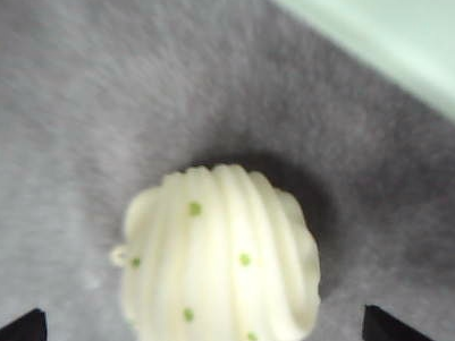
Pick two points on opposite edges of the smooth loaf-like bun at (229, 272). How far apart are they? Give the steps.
True span ≈ 5.0 cm
Opposite edges: (122, 294), (316, 256)
Span in the image = √((316 − 122)² + (294 − 256)²) = 198 px
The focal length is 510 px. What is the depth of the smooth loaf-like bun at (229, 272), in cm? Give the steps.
Depth = focal length × true span / span in the image = 510 × 5.0 / 198 = 12.9 cm
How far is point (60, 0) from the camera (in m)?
0.144
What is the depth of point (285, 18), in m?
0.136
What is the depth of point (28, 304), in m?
0.163
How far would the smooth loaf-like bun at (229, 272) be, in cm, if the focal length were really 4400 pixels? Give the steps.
Depth = focal length × true span / span in the image = 4400 × 5.0 / 198 = 111.1 cm
